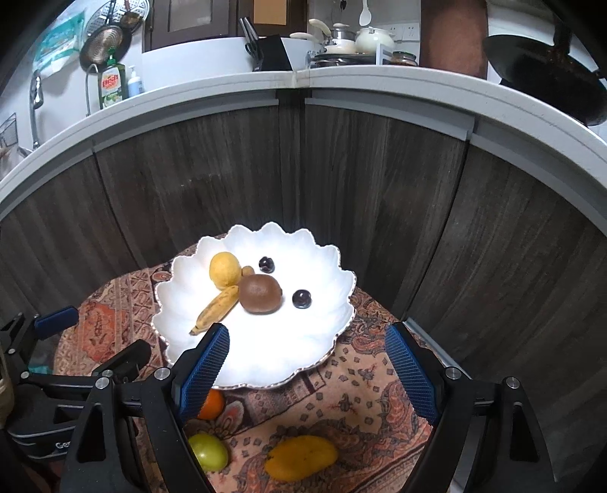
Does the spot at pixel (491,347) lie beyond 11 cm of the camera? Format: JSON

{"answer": true}

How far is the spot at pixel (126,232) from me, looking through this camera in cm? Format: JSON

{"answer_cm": 39.7}

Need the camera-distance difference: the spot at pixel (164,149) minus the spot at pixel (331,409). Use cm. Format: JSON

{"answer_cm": 11.5}

